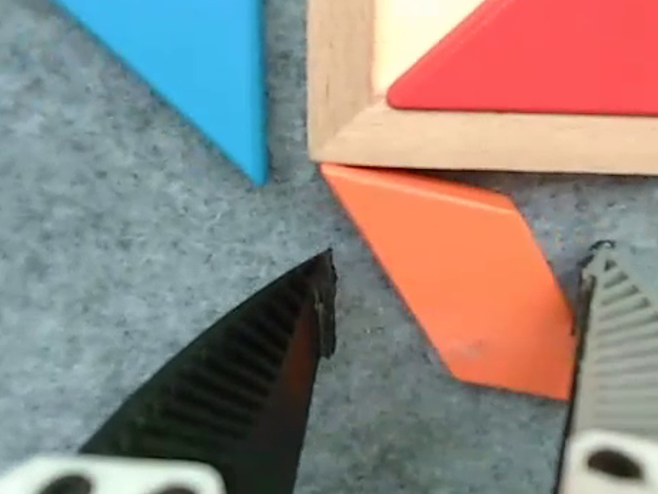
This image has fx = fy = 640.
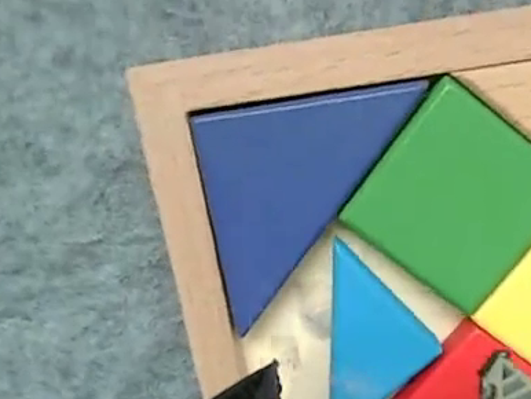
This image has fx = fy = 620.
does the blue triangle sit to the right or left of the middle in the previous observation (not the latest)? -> left
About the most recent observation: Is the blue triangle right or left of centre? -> right
